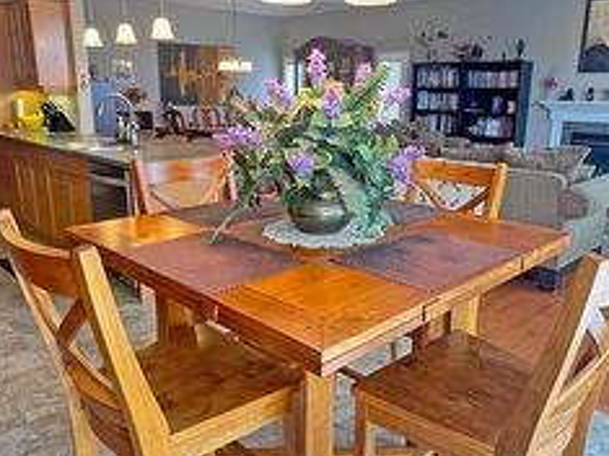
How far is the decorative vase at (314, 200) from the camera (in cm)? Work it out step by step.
Edge pixels: (312, 181), (342, 230)
True size ~ 16.3 cm
Apparent size = sqrt((342 - 312)**2 + (230 - 181)**2) = 57 px
Focal length ~ 520 px
Distance = focal length * true size / apparent size = 520 * 16.3 / 57 = 148.7 cm
